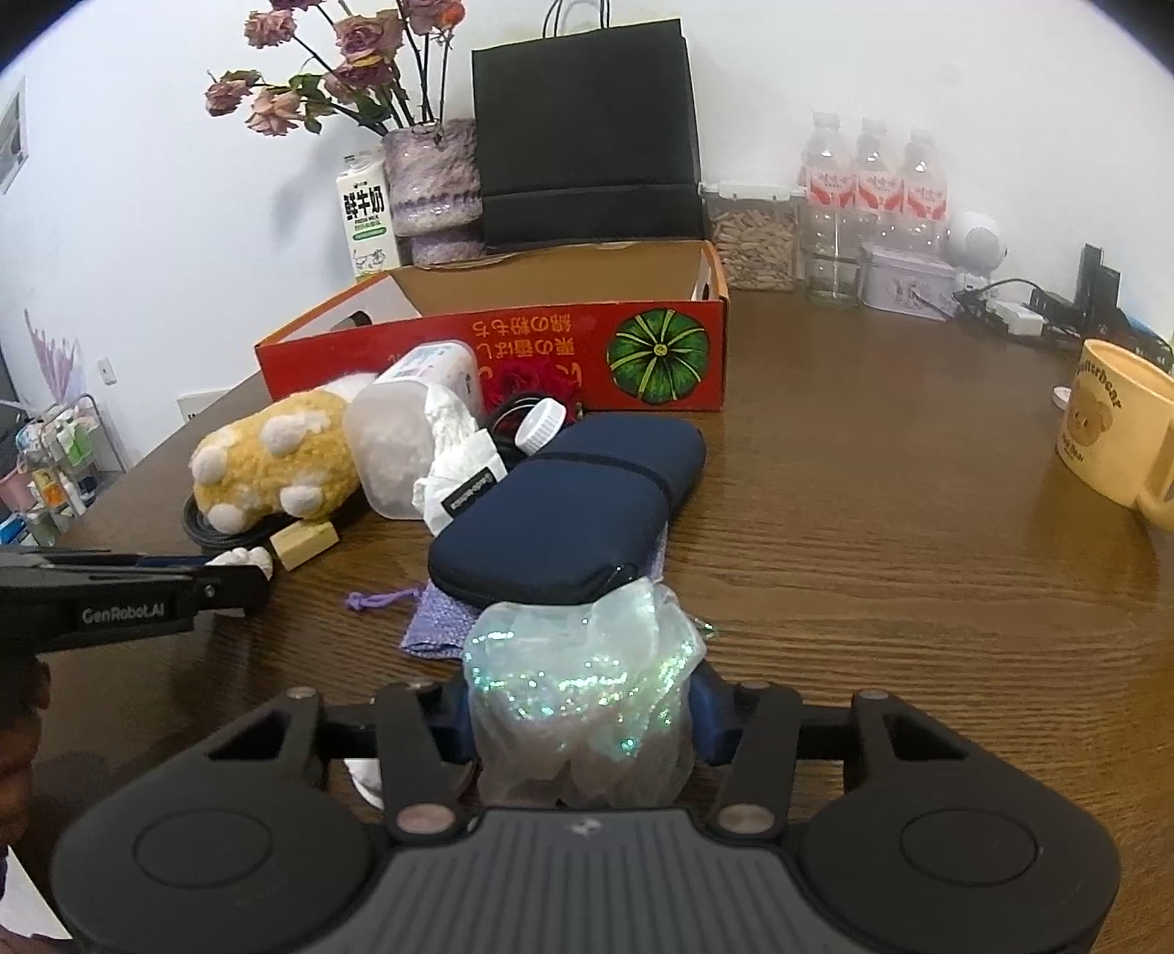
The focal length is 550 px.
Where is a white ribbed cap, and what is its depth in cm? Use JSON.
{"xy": [540, 425], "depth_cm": 25.6}
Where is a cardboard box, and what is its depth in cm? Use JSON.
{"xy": [629, 316], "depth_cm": 28.9}
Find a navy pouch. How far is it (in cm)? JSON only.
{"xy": [572, 525], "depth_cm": 17.9}
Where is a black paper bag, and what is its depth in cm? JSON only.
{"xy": [585, 120], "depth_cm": 47.9}
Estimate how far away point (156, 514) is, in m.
0.305
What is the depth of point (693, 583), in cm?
21.1
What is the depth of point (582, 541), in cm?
17.2
